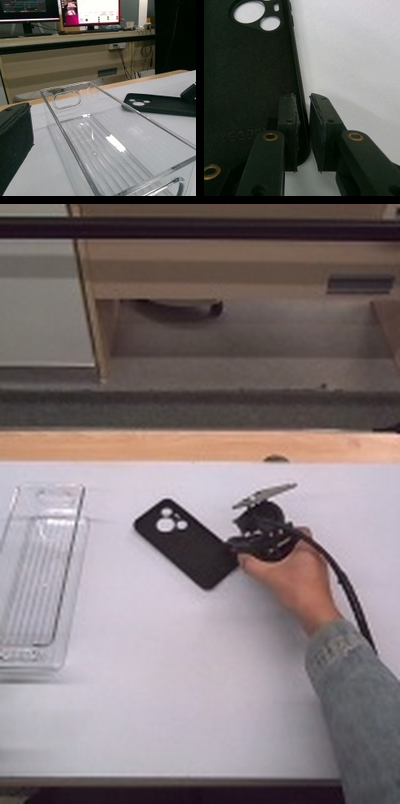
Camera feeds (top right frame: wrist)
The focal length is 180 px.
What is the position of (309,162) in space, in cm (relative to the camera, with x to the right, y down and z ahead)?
(0.4, 3.7, 10.2)

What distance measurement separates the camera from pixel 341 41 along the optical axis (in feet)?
0.46

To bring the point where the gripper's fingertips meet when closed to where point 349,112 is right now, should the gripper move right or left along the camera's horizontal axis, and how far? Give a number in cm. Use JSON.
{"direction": "right", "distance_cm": 3.1}

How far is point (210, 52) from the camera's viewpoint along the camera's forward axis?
0.413 ft

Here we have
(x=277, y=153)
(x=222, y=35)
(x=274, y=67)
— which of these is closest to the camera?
(x=277, y=153)

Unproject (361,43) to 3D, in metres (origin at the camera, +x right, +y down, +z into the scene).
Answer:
(0.046, -0.042, 0.140)

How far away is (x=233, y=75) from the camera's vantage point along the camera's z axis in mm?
113

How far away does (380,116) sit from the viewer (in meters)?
0.12

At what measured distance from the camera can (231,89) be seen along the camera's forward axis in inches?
4.17

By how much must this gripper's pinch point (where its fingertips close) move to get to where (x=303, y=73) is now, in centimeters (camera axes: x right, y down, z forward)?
(0.2, -2.5, 1.7)

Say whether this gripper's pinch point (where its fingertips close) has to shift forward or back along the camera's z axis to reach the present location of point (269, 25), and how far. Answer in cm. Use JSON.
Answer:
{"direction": "forward", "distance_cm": 3.7}

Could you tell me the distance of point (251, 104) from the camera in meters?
0.10

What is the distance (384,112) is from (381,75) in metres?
0.03

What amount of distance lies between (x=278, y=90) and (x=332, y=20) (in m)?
0.08

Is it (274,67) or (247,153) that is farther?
(274,67)

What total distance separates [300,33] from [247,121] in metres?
0.09

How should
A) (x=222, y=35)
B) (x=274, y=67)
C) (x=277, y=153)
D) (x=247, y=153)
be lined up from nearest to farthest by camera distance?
(x=277, y=153) < (x=247, y=153) < (x=274, y=67) < (x=222, y=35)

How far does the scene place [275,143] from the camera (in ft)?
0.20

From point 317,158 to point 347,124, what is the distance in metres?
0.04

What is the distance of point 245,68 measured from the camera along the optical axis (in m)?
0.12

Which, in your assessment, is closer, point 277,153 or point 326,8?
point 277,153

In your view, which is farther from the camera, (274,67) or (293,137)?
(274,67)

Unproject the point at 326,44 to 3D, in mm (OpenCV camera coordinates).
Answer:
(19, -42, 140)

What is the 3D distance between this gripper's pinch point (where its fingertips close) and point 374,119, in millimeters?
47

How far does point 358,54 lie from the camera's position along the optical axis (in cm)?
13.6

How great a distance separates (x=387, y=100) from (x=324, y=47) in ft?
0.19
